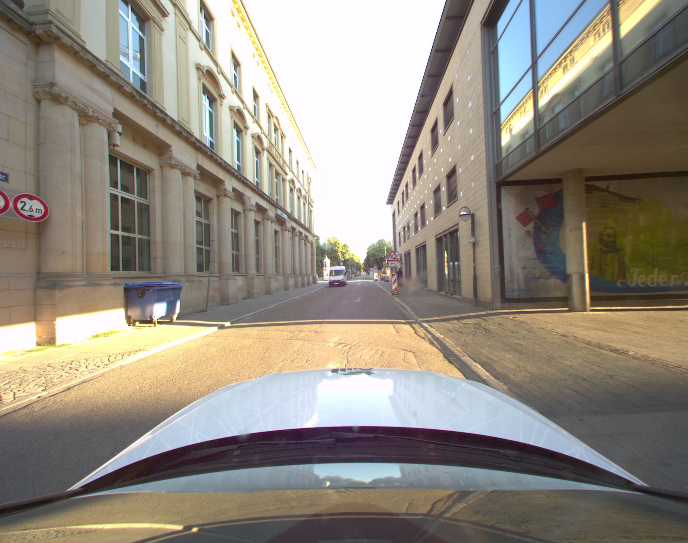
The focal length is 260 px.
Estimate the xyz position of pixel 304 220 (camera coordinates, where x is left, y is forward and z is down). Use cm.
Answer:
(566, 3272, -625)

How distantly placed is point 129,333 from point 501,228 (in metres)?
11.5

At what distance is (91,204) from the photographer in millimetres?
6787

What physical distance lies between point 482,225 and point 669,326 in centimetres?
500

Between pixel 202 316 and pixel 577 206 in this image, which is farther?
pixel 202 316

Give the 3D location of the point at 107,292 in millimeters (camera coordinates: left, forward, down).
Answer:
(6520, 6949, 600)

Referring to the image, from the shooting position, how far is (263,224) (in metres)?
19.4

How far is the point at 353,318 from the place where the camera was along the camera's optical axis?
890 centimetres

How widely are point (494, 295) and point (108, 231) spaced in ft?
38.3

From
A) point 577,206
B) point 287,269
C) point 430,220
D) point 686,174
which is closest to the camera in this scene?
point 577,206

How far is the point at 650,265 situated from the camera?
823 centimetres

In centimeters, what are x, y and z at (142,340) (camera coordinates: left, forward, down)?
(514, 640, 174)

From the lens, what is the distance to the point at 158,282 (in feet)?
26.7

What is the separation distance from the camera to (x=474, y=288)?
9.56 m

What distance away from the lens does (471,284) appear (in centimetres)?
1026

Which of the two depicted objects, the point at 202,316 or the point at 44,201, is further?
the point at 202,316

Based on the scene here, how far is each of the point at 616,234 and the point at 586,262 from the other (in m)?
1.27

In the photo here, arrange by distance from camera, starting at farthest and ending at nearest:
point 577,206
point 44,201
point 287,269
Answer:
point 287,269 → point 577,206 → point 44,201

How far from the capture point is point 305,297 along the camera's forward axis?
18496 mm

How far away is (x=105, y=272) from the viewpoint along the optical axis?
702 cm

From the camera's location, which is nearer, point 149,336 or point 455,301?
point 149,336

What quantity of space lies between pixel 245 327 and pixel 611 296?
1179 centimetres

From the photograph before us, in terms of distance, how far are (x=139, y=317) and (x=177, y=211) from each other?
4.17 metres
